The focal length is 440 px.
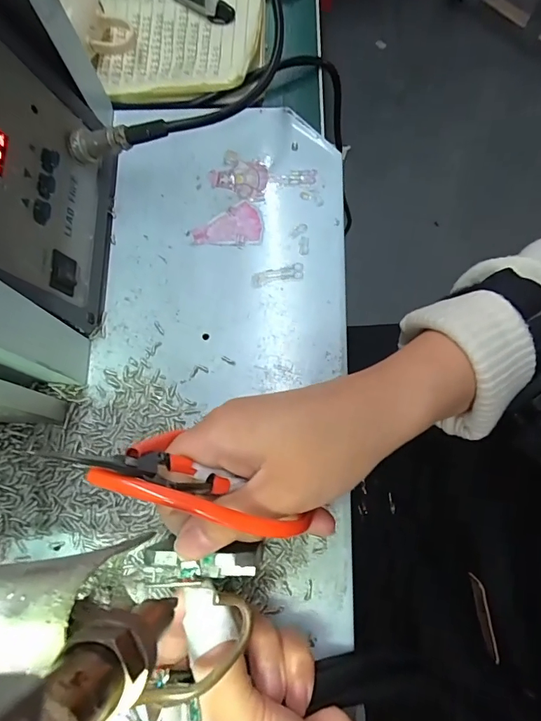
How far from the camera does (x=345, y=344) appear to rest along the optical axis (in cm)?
25.4

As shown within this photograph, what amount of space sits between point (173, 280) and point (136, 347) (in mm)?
46

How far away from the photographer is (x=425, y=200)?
1.650 metres

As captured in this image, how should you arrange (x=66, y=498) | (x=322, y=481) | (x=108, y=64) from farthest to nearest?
1. (x=108, y=64)
2. (x=66, y=498)
3. (x=322, y=481)

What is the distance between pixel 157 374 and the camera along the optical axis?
0.839 ft

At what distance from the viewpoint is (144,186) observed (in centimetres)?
29.0

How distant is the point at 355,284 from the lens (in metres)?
1.979

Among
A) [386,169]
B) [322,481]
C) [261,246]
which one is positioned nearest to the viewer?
[322,481]

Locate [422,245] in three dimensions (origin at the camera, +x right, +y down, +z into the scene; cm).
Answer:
(64.2, -48.1, 183.2)

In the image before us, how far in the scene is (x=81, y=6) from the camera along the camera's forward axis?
1.017 feet

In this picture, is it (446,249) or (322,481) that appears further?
(446,249)

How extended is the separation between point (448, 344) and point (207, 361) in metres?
0.132

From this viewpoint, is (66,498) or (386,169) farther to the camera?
(386,169)

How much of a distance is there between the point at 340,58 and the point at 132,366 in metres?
1.453

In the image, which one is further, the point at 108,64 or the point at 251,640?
the point at 108,64

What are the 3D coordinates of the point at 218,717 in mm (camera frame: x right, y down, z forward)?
(-19, 130, 155)

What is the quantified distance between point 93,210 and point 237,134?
102 mm

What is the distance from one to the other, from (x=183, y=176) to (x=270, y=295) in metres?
0.099

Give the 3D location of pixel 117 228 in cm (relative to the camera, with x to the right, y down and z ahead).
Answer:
(-9.3, -8.0, 28.2)

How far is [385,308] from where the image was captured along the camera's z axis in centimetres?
204.9

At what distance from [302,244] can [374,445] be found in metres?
0.141

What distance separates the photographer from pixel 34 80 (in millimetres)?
239

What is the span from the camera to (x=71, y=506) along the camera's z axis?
9.37 inches
